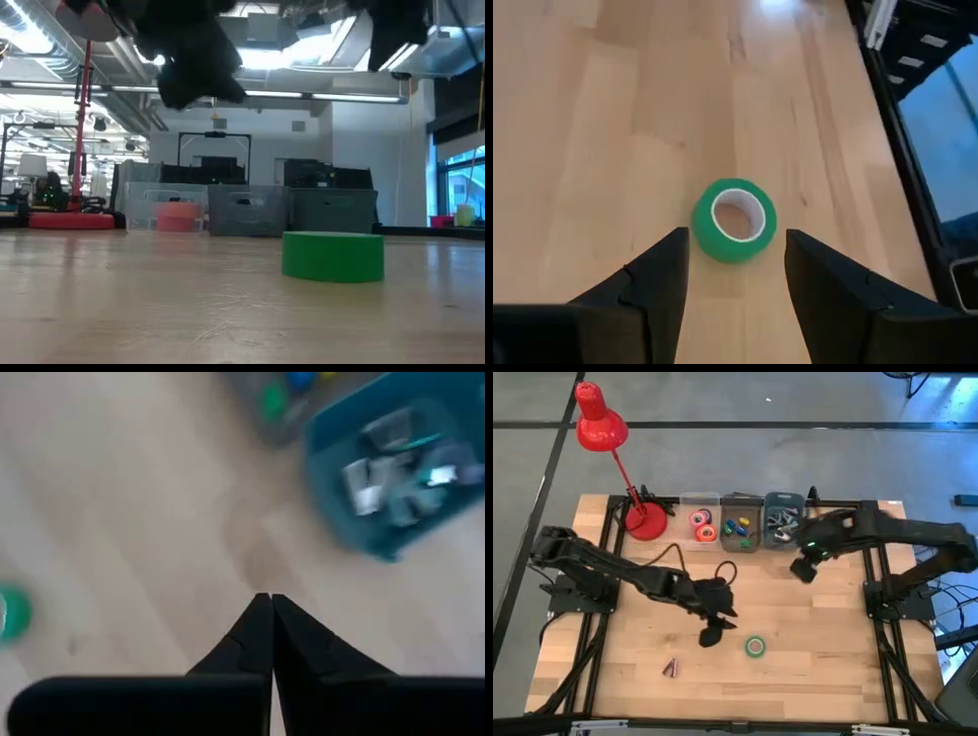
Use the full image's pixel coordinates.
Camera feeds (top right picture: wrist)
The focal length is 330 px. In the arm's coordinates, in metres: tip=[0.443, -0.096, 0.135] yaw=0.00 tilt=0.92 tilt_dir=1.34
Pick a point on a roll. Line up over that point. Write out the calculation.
Roll: pixel (732, 218)
Where the gripper would land: (664, 311)
Error right in the image ≈ 0.050 m
Error up in the image ≈ 0.073 m
Image right, in the arm's axes = (cos(yaw), sin(yaw)) = (cos(0.00), sin(0.00)) = (1.000, 0.000)
Image up, in the arm's axes = (-sin(yaw), cos(yaw)) = (0.000, 1.000)
Move = error right * image right + error up * image up = 0.050 * (1.000, 0.000) + 0.073 * (0.000, 1.000) = (0.050, 0.073) m
New position = tip + move = (0.443, -0.096) + (0.050, 0.073) = (0.493, -0.023) m
Distance to move = sqrt(0.050^2 + 0.073^2) = 0.088 m
Lined up before the move (within 0.02 m)? 0.088 >= 0.02, so no
